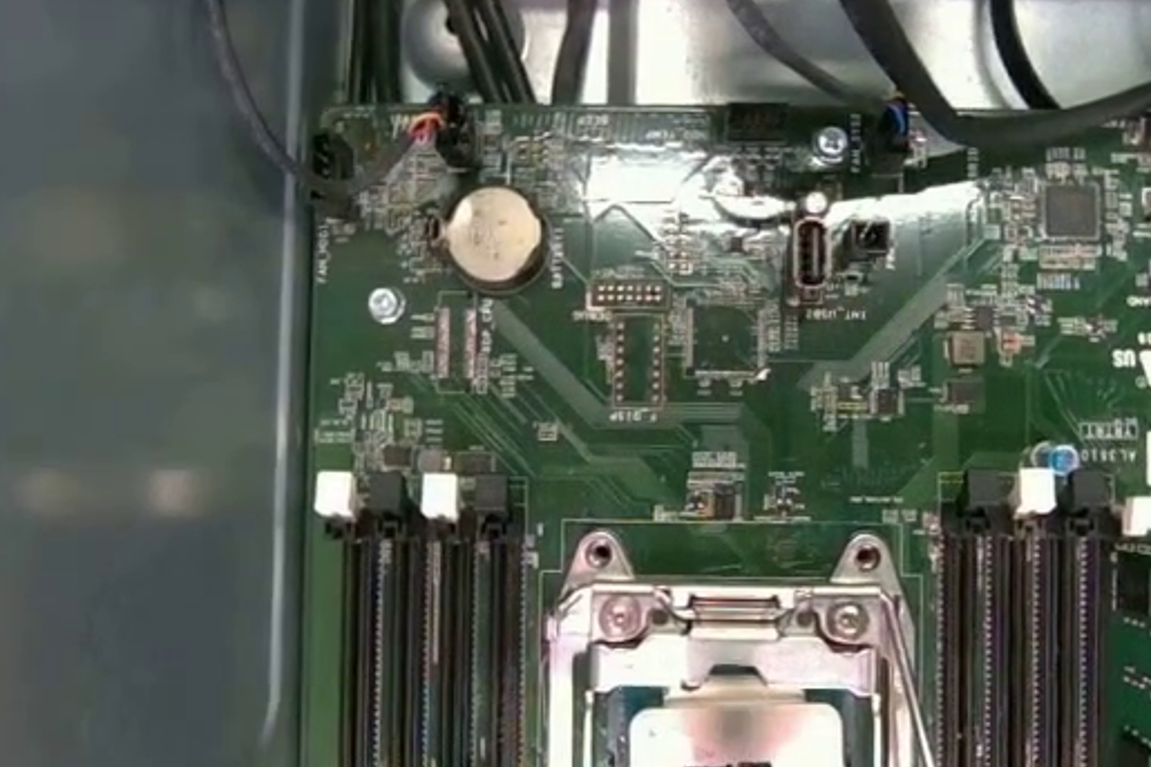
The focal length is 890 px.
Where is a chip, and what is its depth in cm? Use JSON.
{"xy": [1071, 204], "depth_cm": 18.9}
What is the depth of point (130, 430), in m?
0.132
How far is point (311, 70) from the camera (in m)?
0.190
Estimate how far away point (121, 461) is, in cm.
13.0
